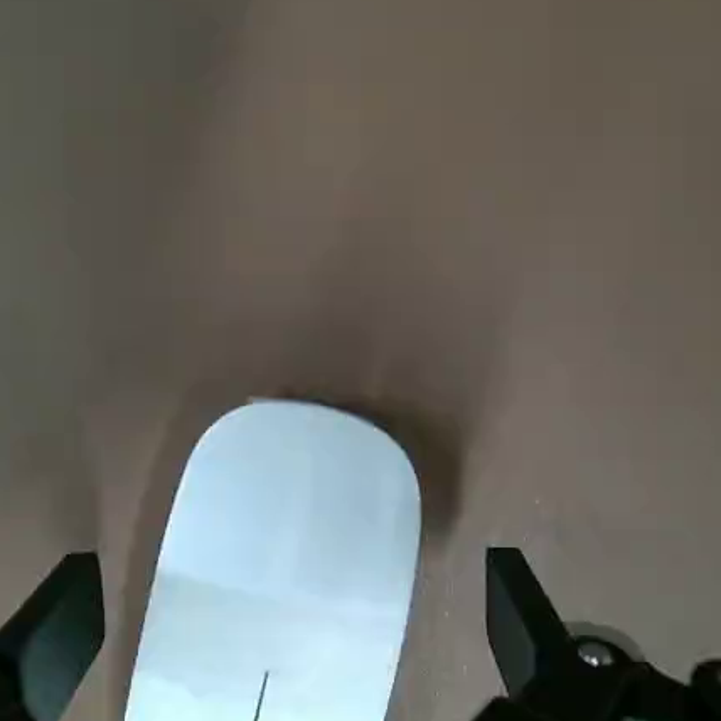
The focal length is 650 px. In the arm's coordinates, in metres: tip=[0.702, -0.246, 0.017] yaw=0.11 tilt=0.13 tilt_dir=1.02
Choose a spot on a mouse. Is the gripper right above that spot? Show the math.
Mouse: pixel (283, 580)
Spot straight below the gripper: (300, 556)
Error right in the picture ~ -0.003 m
Error up in the picture ~ -0.004 m
Picture right, in the arm's axes = (cos(yaw), sin(yaw)) = (cos(0.11), sin(0.11)) = (0.994, 0.110)
Picture up, in the arm's axes = (-sin(yaw), cos(yaw)) = (-0.110, 0.994)
Move = error right * picture right + error up * picture up = -0.003 * (0.994, 0.110) + (-0.004) * (-0.110, 0.994) = (-0.003, -0.004) m
Goal = tip + move = (0.702, -0.246) + (-0.003, -0.004) = (0.699, -0.250) m
Distance to move = sqrt((-0.003)**2 + (-0.004)**2) = 0.005 m
Lined up (within 0.02 m)? 0.005 < 0.02, so yes
